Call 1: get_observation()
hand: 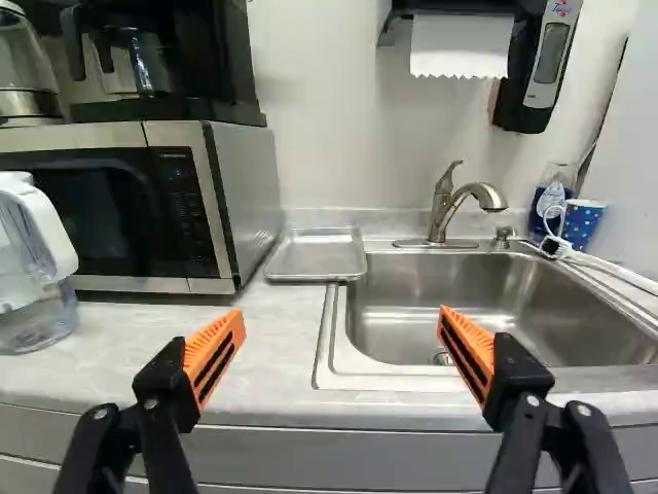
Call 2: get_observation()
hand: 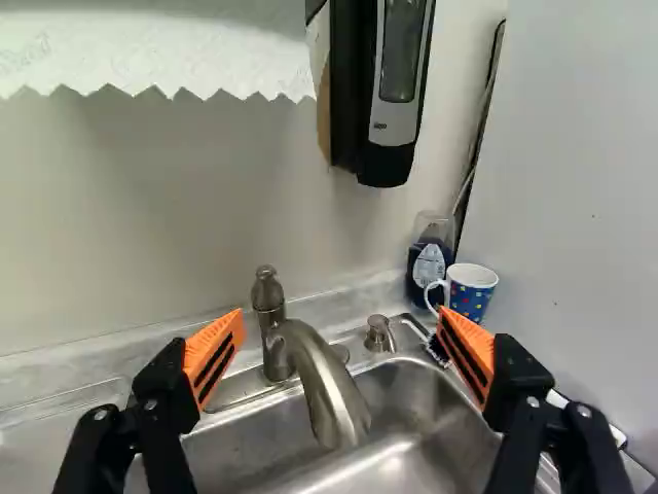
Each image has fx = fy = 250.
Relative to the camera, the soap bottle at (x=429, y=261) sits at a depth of fifty-one centimetres.
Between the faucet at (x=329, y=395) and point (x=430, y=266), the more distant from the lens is point (x=430, y=266).
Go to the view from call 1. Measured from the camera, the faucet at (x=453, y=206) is sixty-four centimetres away.
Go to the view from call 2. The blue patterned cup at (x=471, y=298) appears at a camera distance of forty-four centimetres.
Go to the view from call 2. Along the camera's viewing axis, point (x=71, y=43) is fourteen centimetres out.
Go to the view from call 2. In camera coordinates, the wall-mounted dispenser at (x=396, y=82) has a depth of thirty-two centimetres.
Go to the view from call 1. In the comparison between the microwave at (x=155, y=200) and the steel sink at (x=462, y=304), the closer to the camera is the microwave.
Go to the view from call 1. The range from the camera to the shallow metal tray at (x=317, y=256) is sixty-six centimetres.
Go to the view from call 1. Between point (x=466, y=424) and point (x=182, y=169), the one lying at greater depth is point (x=182, y=169).
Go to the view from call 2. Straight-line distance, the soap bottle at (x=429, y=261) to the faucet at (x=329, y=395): thirty-seven centimetres.
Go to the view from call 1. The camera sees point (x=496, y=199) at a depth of forty-nine centimetres.
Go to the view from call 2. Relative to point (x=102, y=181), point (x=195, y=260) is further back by ten centimetres.
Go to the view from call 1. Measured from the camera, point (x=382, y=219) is eighty-one centimetres away.
